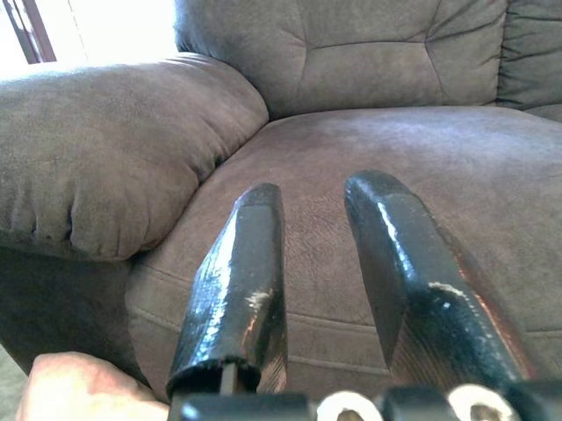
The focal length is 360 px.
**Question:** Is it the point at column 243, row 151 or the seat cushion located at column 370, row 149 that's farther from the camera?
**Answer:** The point at column 243, row 151

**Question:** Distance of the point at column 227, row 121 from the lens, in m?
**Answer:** 0.518 meters

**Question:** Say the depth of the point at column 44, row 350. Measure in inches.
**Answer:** 15.9 inches

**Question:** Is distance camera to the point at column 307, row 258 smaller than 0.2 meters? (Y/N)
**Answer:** N

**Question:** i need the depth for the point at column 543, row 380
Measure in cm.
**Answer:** 5.4 centimeters

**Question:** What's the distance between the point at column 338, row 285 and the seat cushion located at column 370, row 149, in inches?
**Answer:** 7.5 inches

